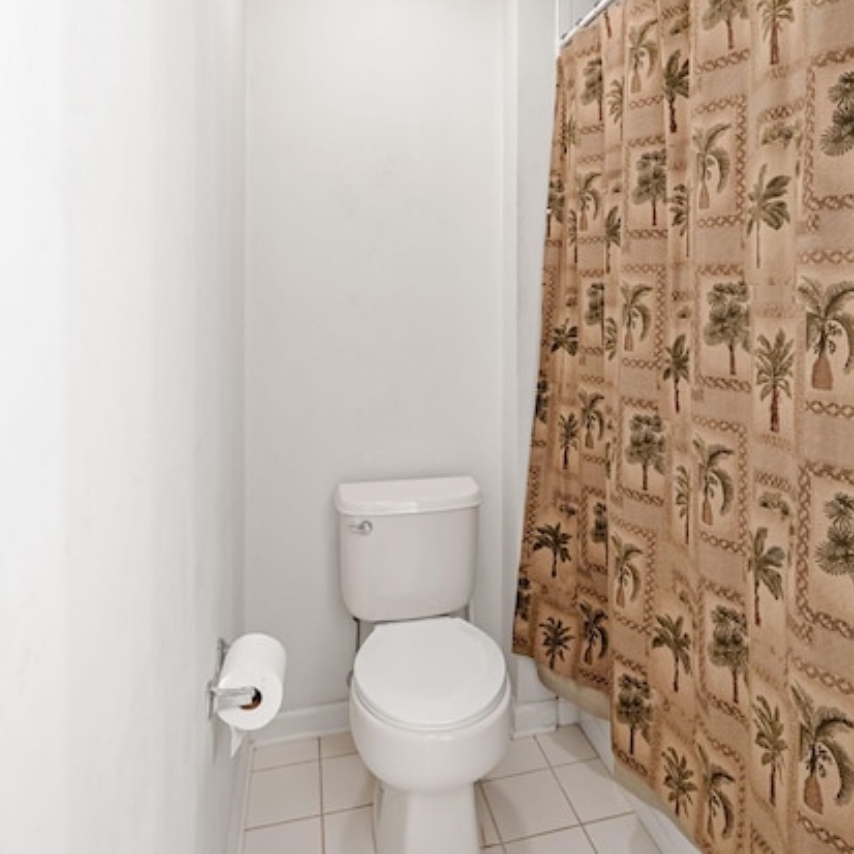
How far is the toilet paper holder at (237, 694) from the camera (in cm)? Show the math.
Edge pixels: (220, 638), (219, 710)
Real span ≈ 10.4 cm
Apparent span = √((220 − 219)² + (710 − 638)²) = 72 px
Focal length ≈ 680 px
Distance from the camera = focal length × real span / apparent span = 680 × 10.4 / 72 = 98.2 cm
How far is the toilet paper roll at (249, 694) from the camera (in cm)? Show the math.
Edge pixels: (246, 633), (233, 755)
Real span ≈ 17.9 cm
Apparent span = √((246 − 233)² + (755 − 633)²) = 123 px
Distance from the camera = focal length × real span / apparent span = 680 × 17.9 / 123 = 99.0 cm
